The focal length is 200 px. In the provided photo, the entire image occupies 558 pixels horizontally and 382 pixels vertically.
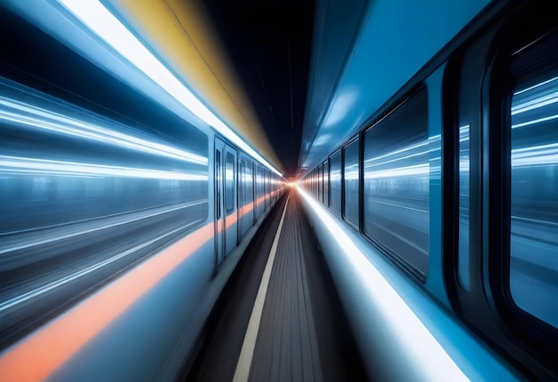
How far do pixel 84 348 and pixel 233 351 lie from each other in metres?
1.11

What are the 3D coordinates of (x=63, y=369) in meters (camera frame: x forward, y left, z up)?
(0.72, 0.79, -0.65)

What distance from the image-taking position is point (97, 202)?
894mm

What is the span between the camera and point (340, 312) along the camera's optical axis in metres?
2.04

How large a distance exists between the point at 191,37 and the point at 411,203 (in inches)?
79.2

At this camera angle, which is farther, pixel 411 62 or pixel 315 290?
pixel 315 290

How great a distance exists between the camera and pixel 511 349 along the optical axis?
58 cm

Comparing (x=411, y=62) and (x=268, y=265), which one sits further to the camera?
(x=268, y=265)

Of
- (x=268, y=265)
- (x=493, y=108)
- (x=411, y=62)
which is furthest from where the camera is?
(x=268, y=265)

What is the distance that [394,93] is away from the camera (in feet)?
4.24

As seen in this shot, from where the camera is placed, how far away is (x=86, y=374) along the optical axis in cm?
81

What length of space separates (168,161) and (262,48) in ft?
3.87

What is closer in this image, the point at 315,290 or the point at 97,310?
the point at 97,310

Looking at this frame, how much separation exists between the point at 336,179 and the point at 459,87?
9.48ft

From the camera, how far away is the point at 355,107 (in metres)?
1.98

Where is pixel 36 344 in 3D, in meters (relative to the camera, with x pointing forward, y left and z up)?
(0.64, 0.80, -0.50)

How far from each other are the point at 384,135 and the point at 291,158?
674 centimetres

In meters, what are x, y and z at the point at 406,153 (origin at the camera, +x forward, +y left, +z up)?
(1.38, -0.90, 0.27)

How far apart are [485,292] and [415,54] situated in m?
1.10

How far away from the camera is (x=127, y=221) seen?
109 centimetres

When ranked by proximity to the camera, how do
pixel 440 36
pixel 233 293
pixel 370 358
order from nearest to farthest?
pixel 440 36 < pixel 370 358 < pixel 233 293

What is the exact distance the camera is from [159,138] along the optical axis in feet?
4.63

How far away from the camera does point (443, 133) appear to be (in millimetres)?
837
